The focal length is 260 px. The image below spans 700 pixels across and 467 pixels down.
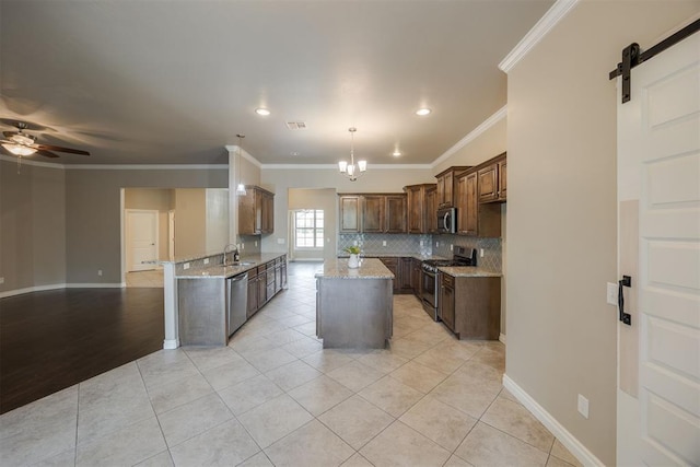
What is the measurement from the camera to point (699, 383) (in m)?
1.10

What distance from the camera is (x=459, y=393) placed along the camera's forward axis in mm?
2412

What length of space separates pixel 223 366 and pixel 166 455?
1.18 metres

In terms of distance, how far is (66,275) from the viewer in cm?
659

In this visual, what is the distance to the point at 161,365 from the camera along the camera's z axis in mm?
2904

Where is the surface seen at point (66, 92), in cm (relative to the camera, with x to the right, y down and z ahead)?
(-328, -163, 303)

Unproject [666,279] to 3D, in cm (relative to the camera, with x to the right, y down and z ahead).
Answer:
(148, 21, 122)

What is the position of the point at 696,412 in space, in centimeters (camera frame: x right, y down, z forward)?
(147, 76, 111)

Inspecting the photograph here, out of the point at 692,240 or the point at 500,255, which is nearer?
the point at 692,240

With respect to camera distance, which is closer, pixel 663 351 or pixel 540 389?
pixel 663 351

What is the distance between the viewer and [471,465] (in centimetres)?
165

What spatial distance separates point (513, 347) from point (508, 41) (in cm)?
266

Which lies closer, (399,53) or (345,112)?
(399,53)

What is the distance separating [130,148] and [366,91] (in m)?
5.09

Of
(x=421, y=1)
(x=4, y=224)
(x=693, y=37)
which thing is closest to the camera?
(x=693, y=37)

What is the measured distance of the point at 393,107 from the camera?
134 inches

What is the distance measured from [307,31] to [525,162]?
6.86 feet

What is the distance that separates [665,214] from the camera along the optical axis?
48.2 inches

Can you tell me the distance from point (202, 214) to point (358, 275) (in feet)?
22.9

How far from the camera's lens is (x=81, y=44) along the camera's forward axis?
2225mm

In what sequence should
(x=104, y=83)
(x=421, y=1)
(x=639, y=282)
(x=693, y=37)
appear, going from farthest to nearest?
(x=104, y=83) > (x=421, y=1) > (x=639, y=282) > (x=693, y=37)

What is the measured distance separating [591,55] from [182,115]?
4.39m

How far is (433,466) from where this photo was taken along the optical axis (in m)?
1.63
